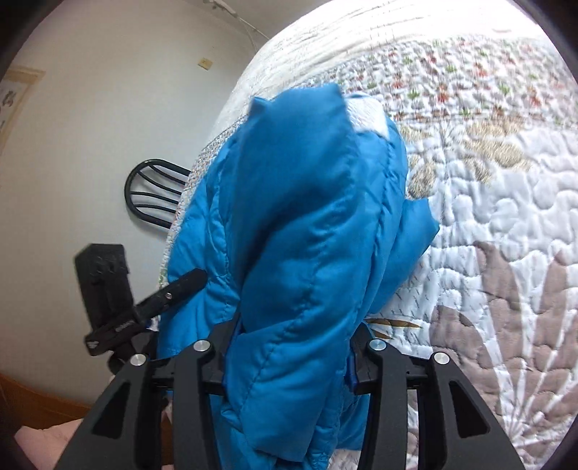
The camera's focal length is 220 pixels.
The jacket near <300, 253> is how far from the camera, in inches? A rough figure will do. The depth is 3 inches.
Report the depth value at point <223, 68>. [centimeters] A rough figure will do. Approximately 109 centimeters.
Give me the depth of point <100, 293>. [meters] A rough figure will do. That's 0.14 meters.
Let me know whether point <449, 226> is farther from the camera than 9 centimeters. Yep.
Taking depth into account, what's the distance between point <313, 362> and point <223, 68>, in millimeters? approx 1670 millimeters
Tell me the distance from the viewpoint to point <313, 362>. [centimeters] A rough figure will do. Around 7 centimeters.
